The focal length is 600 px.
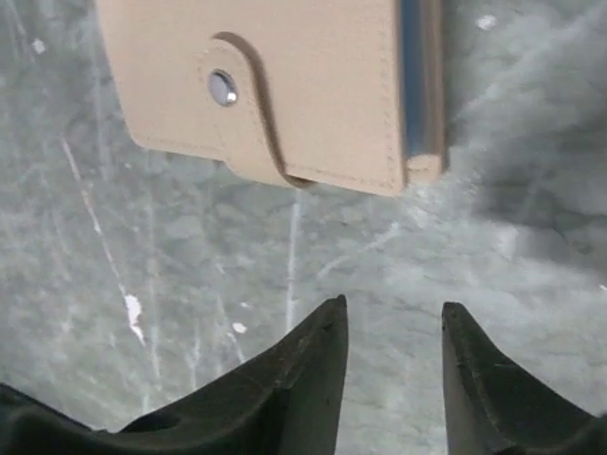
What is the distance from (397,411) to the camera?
0.721ft

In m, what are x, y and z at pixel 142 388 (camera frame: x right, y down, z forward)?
(-0.090, 0.092, 0.362)

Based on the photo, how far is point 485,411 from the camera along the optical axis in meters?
0.07

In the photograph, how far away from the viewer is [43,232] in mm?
352

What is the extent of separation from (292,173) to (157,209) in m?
0.10

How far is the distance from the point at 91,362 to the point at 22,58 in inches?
7.52

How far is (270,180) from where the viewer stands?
0.19m

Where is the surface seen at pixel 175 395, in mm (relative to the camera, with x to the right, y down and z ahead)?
(-67, 90, 337)

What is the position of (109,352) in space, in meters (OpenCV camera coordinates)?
(-0.109, 0.072, 0.368)

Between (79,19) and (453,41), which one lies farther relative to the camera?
(79,19)

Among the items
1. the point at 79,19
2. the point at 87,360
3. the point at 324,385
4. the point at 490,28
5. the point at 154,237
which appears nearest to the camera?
the point at 324,385

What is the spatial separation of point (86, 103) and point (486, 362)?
0.22 meters

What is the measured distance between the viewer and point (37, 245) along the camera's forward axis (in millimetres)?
363

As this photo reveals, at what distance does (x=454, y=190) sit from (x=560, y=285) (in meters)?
0.04

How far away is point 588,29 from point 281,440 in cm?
10.5

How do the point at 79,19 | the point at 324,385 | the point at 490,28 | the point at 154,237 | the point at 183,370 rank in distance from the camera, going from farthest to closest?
the point at 183,370, the point at 154,237, the point at 79,19, the point at 490,28, the point at 324,385

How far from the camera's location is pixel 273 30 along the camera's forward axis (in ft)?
0.52

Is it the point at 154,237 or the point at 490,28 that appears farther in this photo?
the point at 154,237

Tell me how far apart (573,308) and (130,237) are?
0.21 m

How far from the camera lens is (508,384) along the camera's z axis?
0.09m

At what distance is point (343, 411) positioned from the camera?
0.24m

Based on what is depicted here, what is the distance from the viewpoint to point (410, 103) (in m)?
0.14

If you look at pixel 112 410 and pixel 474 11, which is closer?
pixel 474 11
